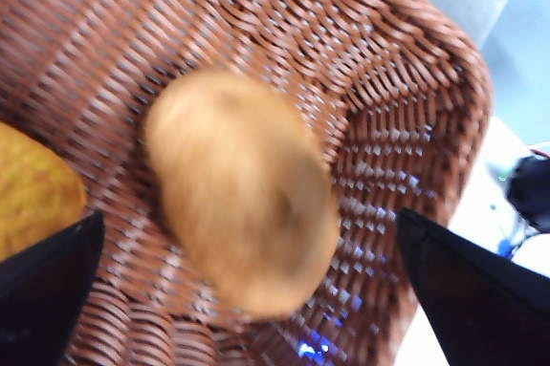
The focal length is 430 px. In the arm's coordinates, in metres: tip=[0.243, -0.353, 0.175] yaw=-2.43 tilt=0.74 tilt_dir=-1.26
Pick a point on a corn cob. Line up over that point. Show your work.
Corn cob: at (0, 184)
Going straight down, the gripper lands at: (202, 240)
Gap right in the picture ≈ -0.079 m
Gap up in the picture ≈ 0.019 m
Picture right, in the arm's axes = (cos(yaw), sin(yaw)) = (cos(-2.43), sin(-2.43)) = (-0.757, -0.653)
Picture up, in the arm's axes = (-sin(yaw), cos(yaw)) = (0.653, -0.757)
Move = gap right × picture right + gap up × picture up = -0.079 × (-0.757, -0.653) + 0.019 × (0.653, -0.757) = (0.072, 0.037) m
Target = tip + move = (0.243, -0.353) + (0.072, 0.037) = (0.315, -0.316) m
Distance to move = √(0.072² + 0.037²) = 0.081 m
Lined up before moving (within 0.02 m)? 0.081 ≥ 0.02, so no
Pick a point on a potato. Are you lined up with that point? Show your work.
Potato: at (243, 190)
Going straight down, the gripper lands at: (202, 240)
Gap right in the picture ≈ 0.014 m
Gap up in the picture ≈ 0.021 m
Picture right, in the arm's axes = (cos(yaw), sin(yaw)) = (cos(-2.43), sin(-2.43)) = (-0.757, -0.653)
Picture up, in the arm's axes = (-sin(yaw), cos(yaw)) = (0.653, -0.757)
Move = gap right × picture right + gap up × picture up = 0.014 × (-0.757, -0.653) + 0.021 × (0.653, -0.757) = (0.003, -0.025) m
Target = tip + move = (0.243, -0.353) + (0.003, -0.025) = (0.246, -0.378) m
Distance to move = √(0.003² + (-0.025)²) = 0.025 m
Lined up (within 0.02 m)? 0.025 ≥ 0.02, so no
